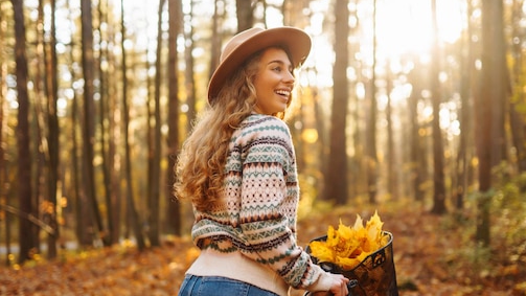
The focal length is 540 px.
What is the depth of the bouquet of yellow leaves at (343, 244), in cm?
259.2
